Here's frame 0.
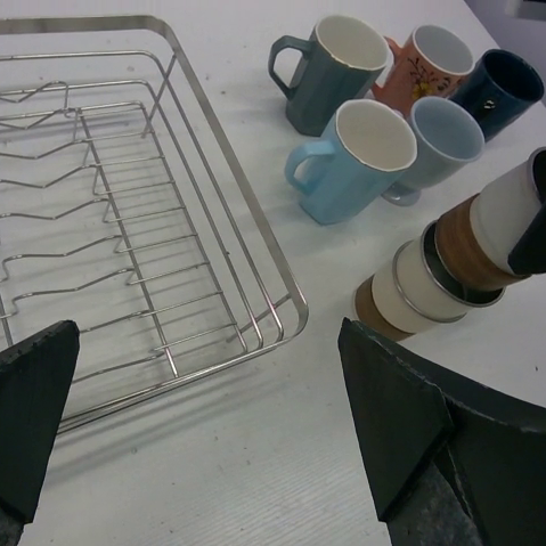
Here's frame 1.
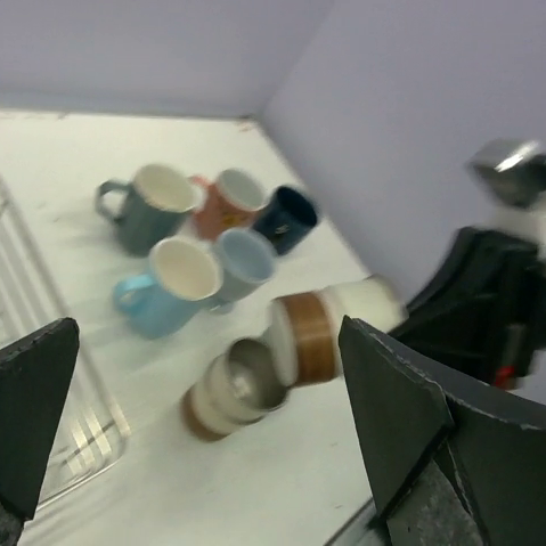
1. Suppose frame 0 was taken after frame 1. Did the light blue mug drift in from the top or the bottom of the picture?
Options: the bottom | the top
the bottom
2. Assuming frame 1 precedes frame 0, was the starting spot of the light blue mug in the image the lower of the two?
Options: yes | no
yes
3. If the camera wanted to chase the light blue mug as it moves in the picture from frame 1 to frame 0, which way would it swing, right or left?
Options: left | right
right
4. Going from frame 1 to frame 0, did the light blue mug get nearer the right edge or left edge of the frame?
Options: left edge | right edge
right edge
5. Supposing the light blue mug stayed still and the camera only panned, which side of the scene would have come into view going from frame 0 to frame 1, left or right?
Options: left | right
right
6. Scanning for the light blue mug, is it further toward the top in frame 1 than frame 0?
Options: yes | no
no
